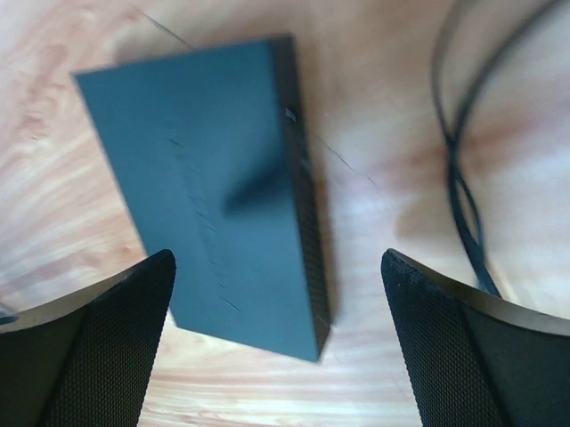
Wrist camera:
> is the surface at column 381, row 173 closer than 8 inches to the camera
Yes.
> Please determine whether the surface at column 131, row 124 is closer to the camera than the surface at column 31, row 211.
Yes.
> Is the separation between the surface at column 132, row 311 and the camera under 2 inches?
No.
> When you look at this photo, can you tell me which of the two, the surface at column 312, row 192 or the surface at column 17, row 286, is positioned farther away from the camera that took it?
The surface at column 17, row 286.
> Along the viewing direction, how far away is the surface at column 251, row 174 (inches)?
About 5.5 inches.
